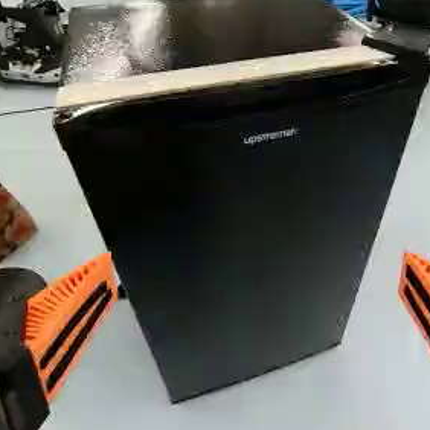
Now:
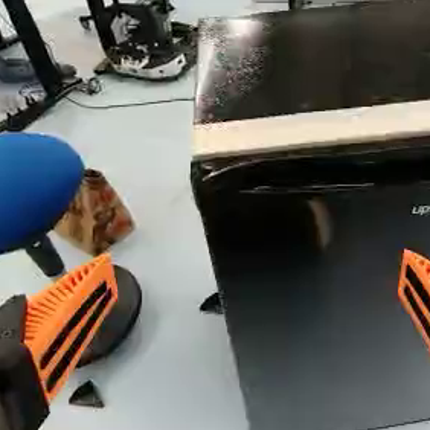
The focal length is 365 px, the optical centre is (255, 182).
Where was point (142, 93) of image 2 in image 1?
[35, 99]
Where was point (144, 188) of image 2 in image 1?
[46, 192]
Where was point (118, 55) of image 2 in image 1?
[5, 61]
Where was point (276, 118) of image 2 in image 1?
[130, 78]
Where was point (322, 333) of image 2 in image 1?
[203, 267]
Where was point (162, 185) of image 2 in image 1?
[65, 187]
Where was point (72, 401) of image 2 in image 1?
out of view
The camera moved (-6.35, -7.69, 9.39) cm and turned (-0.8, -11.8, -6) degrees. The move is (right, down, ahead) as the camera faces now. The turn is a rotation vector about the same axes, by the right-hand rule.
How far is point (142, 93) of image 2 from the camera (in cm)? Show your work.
Match in image 1: (35, 99)
Lens distortion: small
Corrected for the turn = (35, 99) rotated by (0.8, 11.8, 6) degrees = (136, 85)
Shift in y = 85 − 93 = -8 px, too small to triangulate
Depth ≈ 220.0 cm
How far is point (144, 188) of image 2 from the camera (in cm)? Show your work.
Match in image 1: (46, 192)
Lens distortion: small
Corrected for the turn = (46, 192) rotated by (0.8, 11.8, 6) degrees = (137, 170)
Shift in y = 170 − 188 = -18 px
Pixels from centre = 170 − 182 = -12 px
Depth = (focal length × move down − pixels from centre × move ahead) ÷ shift = (365 × (-7.69) − (-12) × 9.39) ÷ (-18) = (-2806.85 − (-112.68)) ÷ (-18) = -2694.17 ÷ (-18) = 149.7 cm
